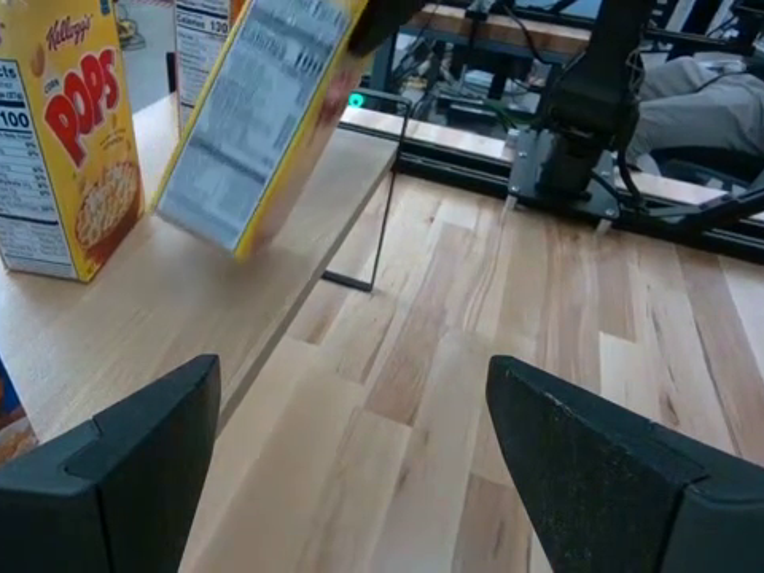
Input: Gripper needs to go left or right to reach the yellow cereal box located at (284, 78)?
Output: Left.
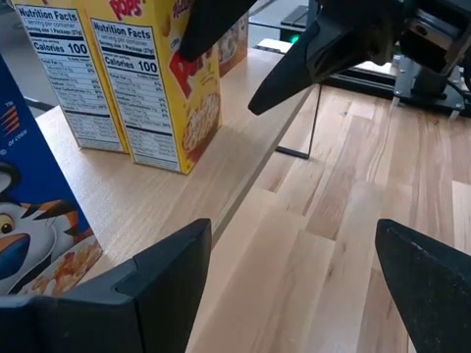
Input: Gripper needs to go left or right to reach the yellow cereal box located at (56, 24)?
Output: Left.
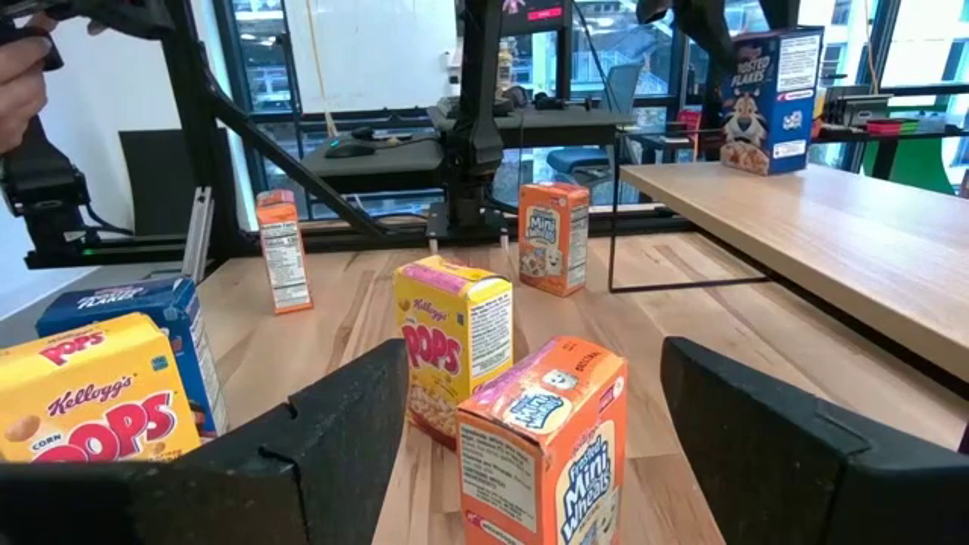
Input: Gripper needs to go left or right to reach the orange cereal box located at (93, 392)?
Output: Left.
